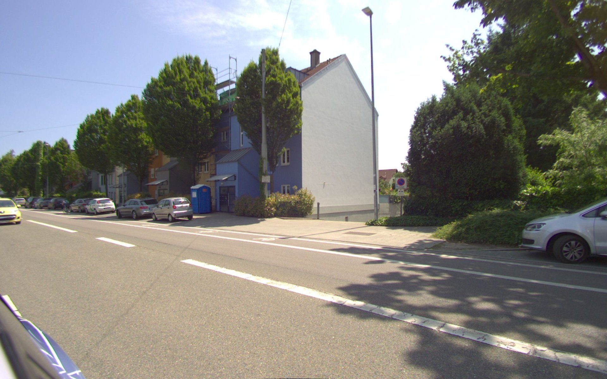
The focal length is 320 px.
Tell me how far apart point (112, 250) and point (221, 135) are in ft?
74.3

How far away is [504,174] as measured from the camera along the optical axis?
1379 centimetres

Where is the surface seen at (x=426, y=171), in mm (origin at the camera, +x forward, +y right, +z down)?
(15113, 6127, -763)

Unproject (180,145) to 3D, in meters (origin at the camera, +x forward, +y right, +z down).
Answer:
(25.63, -9.60, -3.38)

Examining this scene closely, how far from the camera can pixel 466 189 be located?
45.7ft

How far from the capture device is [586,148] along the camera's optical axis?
12393mm

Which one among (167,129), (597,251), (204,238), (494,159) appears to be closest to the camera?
(597,251)

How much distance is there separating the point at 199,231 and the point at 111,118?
1411 inches

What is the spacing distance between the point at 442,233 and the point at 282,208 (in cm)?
1152

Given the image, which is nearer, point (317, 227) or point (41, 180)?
point (317, 227)

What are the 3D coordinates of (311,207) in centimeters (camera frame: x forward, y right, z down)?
(2278, 94, 134)

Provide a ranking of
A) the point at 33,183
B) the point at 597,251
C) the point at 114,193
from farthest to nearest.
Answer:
the point at 33,183 > the point at 114,193 > the point at 597,251

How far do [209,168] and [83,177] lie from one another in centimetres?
3968

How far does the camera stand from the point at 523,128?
14.7m

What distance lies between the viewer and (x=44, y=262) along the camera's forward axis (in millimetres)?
7020

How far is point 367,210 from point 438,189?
1499cm

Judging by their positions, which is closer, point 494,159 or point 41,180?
point 494,159

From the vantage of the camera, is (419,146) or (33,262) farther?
(419,146)

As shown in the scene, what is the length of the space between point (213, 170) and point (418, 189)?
2082cm

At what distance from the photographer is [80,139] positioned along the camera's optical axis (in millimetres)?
40929

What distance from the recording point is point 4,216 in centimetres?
1771

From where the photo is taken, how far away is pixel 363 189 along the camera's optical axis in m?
29.3

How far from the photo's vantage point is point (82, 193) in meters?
45.5
